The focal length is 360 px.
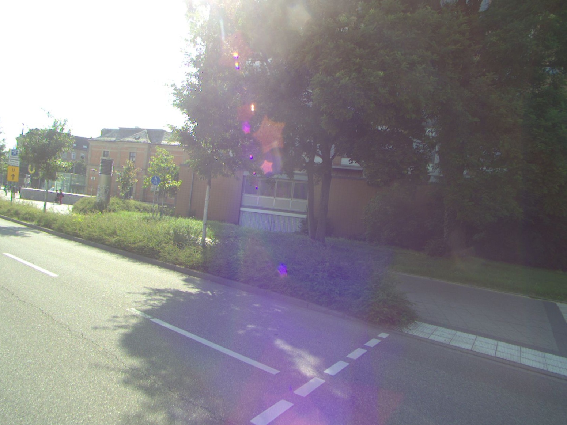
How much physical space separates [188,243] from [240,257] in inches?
123

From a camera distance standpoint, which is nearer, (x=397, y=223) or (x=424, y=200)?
(x=397, y=223)

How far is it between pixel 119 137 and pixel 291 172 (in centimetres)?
5337

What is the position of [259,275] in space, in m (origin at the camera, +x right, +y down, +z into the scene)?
(-0.51, 1.29, 7.58)

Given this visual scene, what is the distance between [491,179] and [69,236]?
1472cm

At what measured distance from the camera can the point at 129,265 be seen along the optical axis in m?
8.94

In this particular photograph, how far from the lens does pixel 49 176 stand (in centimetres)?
1702

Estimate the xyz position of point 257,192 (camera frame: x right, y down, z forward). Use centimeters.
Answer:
(-223, -164, 3024)

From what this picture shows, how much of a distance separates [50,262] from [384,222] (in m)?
20.6

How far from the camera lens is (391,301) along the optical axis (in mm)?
6434

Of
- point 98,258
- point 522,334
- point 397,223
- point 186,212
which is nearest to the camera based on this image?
point 522,334

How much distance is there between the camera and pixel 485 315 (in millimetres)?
7836

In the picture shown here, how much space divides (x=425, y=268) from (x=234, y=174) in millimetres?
7913

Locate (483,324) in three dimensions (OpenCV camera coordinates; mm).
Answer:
(3838, 2078, 7149)

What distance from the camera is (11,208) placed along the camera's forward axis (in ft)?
58.9

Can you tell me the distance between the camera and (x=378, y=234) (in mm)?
24899

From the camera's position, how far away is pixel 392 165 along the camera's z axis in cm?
1218

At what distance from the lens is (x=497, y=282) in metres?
11.6

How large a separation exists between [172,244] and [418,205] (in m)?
20.8

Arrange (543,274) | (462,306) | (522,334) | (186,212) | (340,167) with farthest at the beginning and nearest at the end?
(340,167) > (186,212) > (543,274) > (462,306) > (522,334)

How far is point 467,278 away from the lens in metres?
12.0

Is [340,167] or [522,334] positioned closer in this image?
[522,334]

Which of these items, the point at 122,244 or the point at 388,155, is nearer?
the point at 122,244
